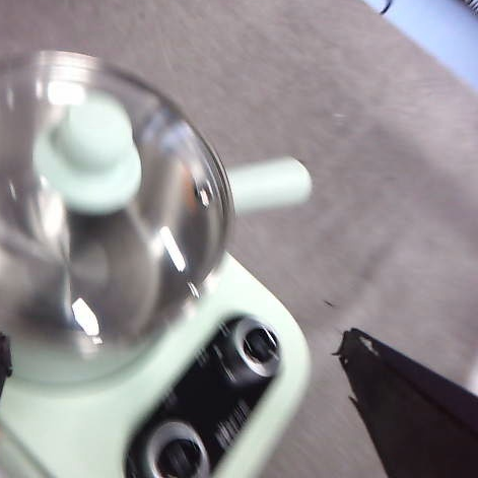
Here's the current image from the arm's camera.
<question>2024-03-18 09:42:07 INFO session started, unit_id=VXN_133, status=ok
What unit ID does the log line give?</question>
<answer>VXN_133</answer>
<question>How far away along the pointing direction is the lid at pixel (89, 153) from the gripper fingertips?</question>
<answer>87mm.</answer>
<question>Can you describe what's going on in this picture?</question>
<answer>A pot with a clear lid sits on a pale green appliance that has a black control panel with two round dials. They rest on a greyish-brown surface, with a patch of blue in the upper right corner. Dark gripper parts show at the edges, and the picture is a bit blurry.</answer>
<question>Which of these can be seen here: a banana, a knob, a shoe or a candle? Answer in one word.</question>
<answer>Knob</answer>
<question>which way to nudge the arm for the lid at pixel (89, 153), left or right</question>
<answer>Left.</answer>
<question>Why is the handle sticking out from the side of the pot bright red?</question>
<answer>The pot's side handle isn't red; it is a pale mint green.</answer>
